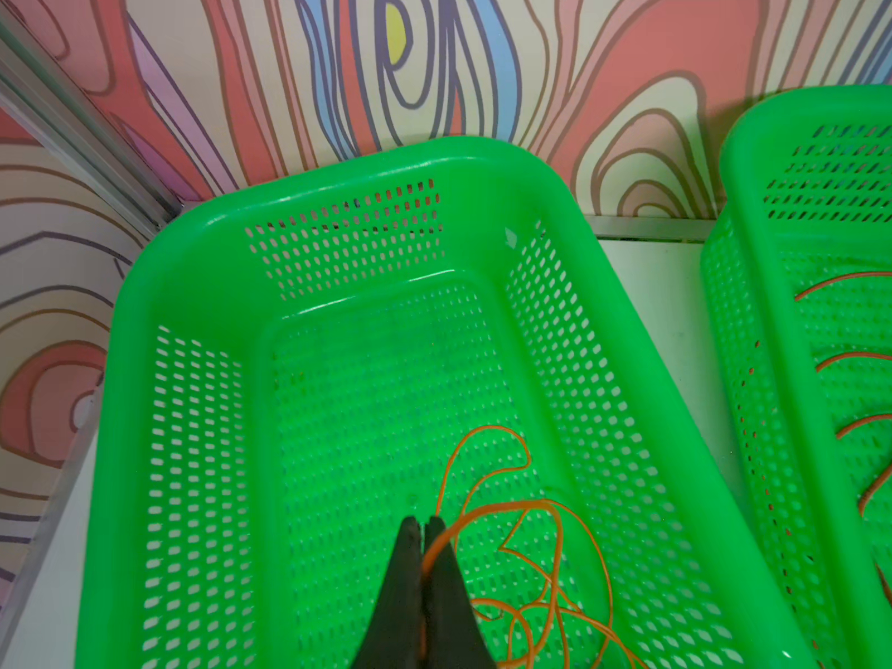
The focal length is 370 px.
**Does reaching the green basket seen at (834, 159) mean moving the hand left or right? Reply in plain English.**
My answer: right.

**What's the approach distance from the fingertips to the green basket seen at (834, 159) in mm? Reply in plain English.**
About 211 millimetres, forward only.

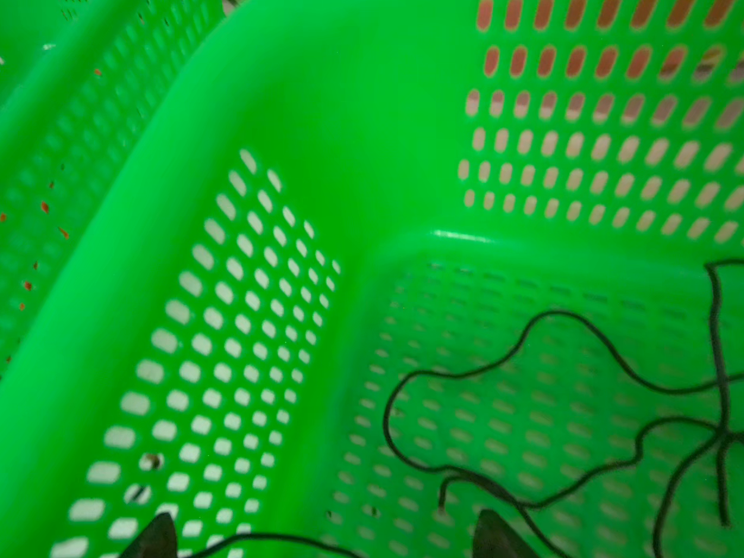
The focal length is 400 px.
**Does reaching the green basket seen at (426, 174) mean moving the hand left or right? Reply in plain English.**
My answer: right.

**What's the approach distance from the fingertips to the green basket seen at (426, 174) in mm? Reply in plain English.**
About 96 millimetres, forward only.

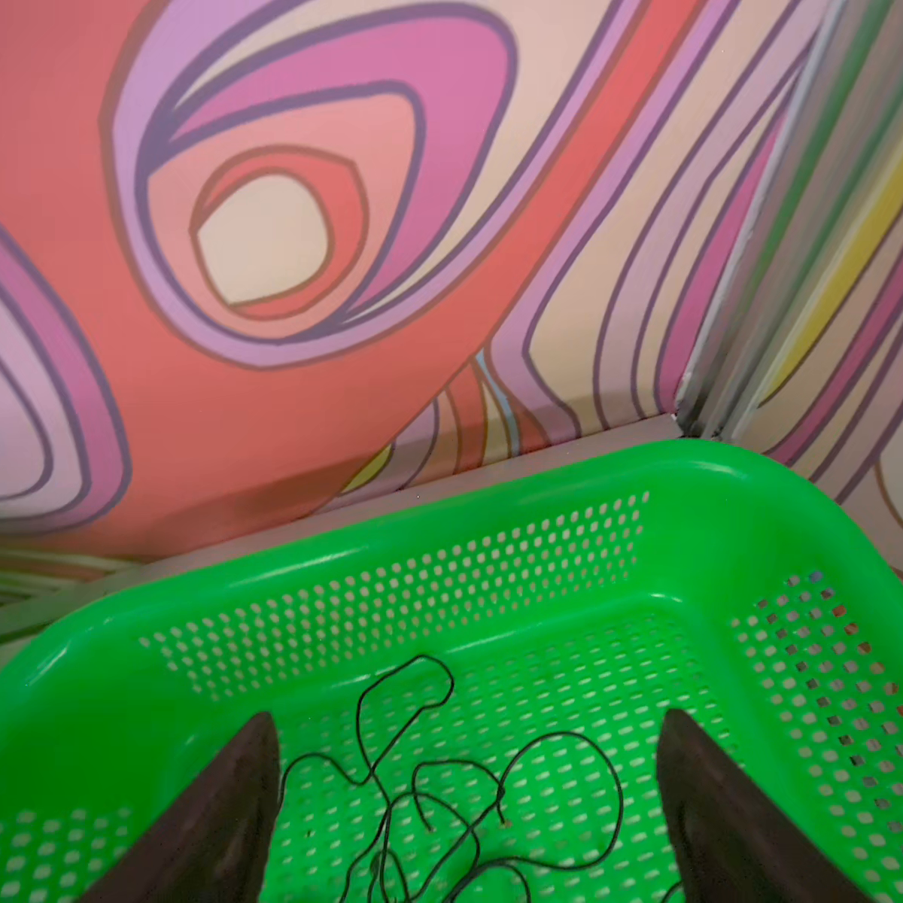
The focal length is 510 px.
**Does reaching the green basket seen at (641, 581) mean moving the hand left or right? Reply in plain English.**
My answer: right.

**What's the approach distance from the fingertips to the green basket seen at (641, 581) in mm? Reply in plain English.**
About 168 millimetres, forward only.

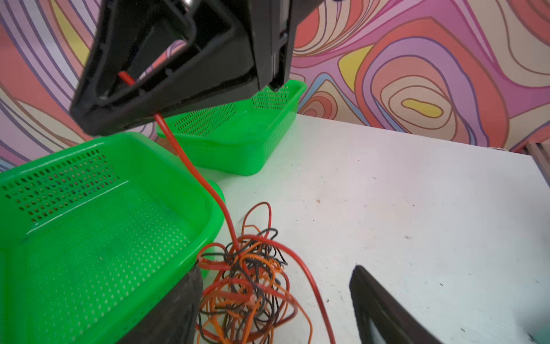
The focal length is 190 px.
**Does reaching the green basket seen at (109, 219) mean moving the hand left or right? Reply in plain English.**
My answer: left.

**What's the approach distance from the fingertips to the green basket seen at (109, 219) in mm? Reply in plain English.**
About 204 millimetres, forward only.

